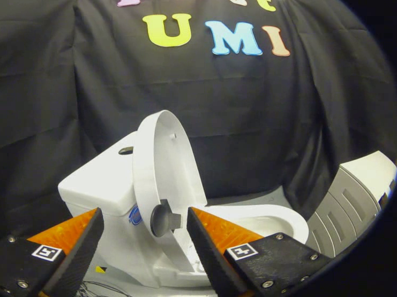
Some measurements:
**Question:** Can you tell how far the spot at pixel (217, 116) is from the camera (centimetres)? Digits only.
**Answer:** 104.2

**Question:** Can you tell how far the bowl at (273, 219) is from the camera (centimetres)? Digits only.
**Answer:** 48.3

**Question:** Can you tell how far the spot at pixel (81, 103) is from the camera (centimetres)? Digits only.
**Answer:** 83.7

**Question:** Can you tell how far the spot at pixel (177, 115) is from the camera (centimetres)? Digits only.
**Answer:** 100.8

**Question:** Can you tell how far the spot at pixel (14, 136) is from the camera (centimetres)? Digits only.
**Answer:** 45.3

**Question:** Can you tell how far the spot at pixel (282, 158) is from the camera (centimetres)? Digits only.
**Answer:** 123.1

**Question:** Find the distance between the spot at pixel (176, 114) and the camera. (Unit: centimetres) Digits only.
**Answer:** 100.5

